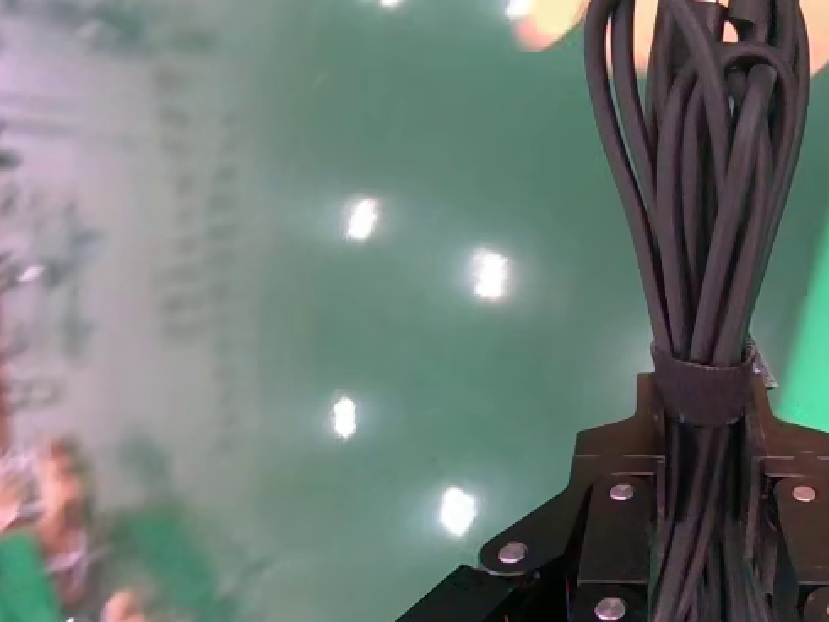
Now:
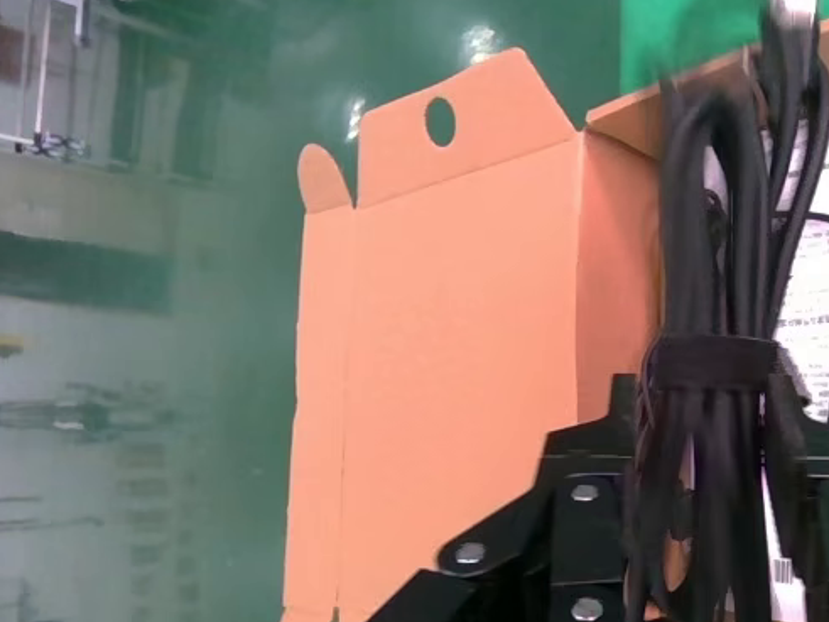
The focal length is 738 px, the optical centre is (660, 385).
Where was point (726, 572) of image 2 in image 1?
moved
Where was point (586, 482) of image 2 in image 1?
on the gripper
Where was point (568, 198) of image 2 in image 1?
out of view
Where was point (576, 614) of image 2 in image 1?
on the gripper
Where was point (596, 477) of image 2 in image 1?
on the gripper
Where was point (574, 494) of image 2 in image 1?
on the gripper
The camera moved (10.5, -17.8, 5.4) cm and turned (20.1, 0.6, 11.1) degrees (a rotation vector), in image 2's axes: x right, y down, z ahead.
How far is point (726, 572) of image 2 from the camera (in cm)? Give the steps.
Match in image 1: it moved, so can't triangulate
Estimated depth ~ 15.3 cm
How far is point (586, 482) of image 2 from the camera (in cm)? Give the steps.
Match in image 1: it moves with the camera, so can't triangulate
Estimated depth ~ 12.3 cm
